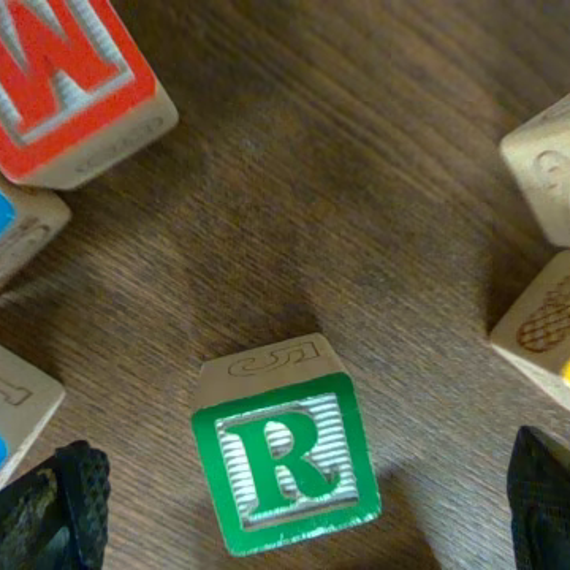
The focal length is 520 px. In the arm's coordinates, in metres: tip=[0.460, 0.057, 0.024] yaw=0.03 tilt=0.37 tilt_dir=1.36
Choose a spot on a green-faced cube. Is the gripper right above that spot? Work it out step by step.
Green-faced cube: pixel (277, 421)
Going straight down, the gripper lands at: (285, 467)
Error right in the image ≈ -0.001 m
Error up in the image ≈ 0.010 m
Image right, in the arm's axes = (cos(yaw), sin(yaw)) = (cos(0.03), sin(0.03)) = (1.000, 0.030)
Image up, in the arm's axes = (-sin(yaw), cos(yaw)) = (-0.030, 1.000)
Move = error right · image right + error up · image up = -0.001 · (1.000, 0.030) + 0.010 · (-0.030, 1.000) = (-0.001, 0.010) m
Target = tip + move = (0.460, 0.057) + (-0.001, 0.010) = (0.459, 0.067) m
Length of the move = √((-0.001)² + 0.010²) = 0.010 m
Lined up (within 0.02 m)? 0.010 < 0.02, so yes
